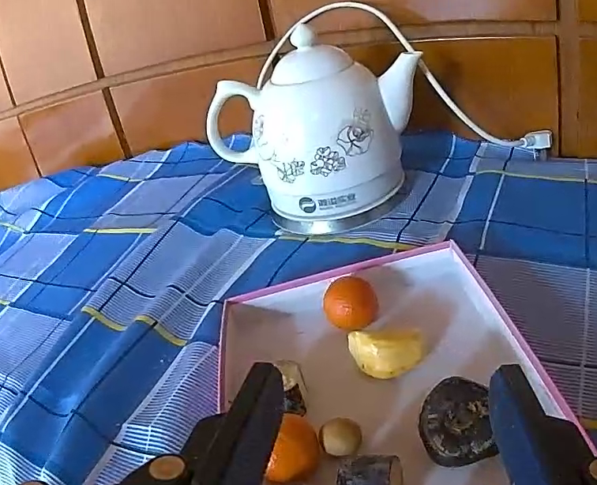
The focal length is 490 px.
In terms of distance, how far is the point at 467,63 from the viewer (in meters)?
0.527

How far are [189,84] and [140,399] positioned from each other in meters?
0.539

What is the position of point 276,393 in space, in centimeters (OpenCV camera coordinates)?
(-0.6, 3.6, 11.3)

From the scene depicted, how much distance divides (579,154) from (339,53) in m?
0.322

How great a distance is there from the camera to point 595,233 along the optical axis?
0.375m

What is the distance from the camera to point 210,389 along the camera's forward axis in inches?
12.75

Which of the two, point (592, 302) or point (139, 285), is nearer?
point (592, 302)

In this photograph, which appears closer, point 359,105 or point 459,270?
point 459,270

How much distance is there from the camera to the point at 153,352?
38.4 cm

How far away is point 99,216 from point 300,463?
0.555 metres

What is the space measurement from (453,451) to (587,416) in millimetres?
91

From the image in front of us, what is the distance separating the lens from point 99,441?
0.312m

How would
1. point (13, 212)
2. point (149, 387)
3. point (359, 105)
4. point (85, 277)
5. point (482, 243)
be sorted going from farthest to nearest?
point (13, 212), point (85, 277), point (359, 105), point (482, 243), point (149, 387)

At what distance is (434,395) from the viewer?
24.6 cm

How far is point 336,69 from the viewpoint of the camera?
0.440 metres

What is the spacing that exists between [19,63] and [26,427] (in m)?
0.887

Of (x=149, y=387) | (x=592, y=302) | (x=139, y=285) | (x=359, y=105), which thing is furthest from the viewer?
(x=139, y=285)

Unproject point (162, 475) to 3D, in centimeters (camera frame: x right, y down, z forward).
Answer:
(-2.5, 4.0, 7.6)

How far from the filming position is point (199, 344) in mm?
372

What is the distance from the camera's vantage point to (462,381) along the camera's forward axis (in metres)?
0.246

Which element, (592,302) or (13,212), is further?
(13,212)

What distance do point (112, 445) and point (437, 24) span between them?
1.785 ft

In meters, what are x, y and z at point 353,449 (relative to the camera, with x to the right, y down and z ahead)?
(0.027, 0.115, 0.252)
